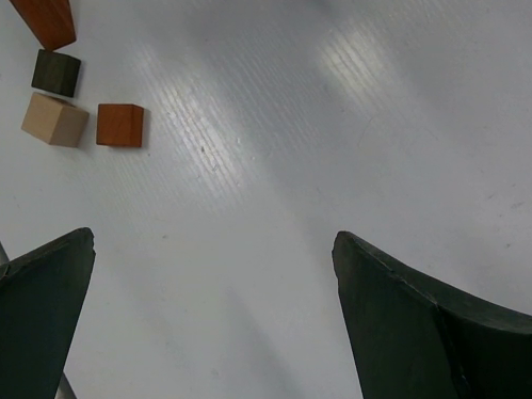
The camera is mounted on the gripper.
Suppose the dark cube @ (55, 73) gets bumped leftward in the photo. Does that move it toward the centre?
no
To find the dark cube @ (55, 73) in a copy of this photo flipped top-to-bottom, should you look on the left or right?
left
